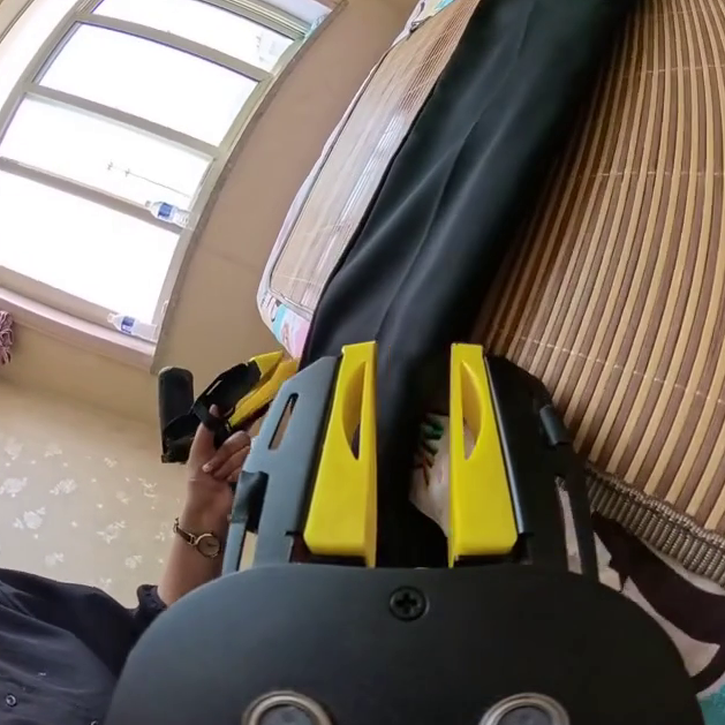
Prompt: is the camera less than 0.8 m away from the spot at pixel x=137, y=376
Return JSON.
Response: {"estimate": false}

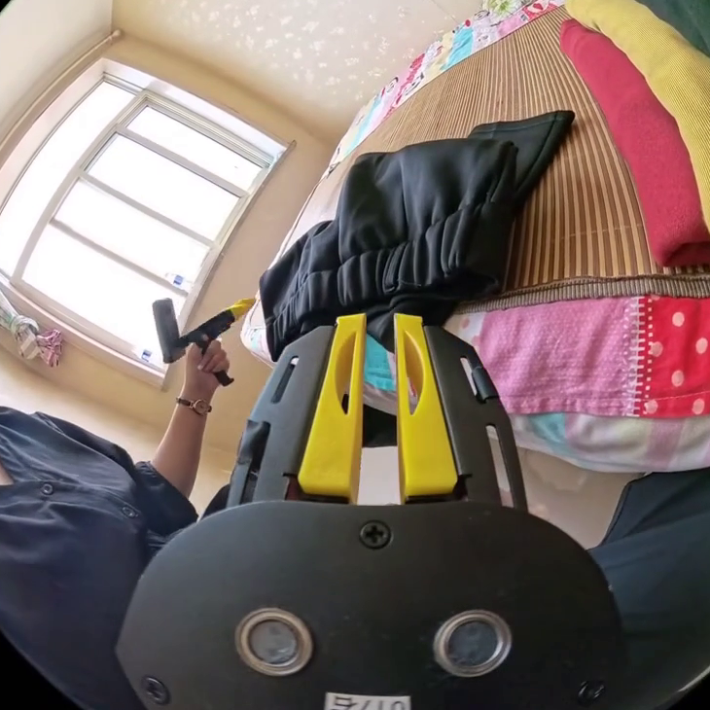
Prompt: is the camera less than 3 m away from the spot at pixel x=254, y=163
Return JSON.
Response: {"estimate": true}

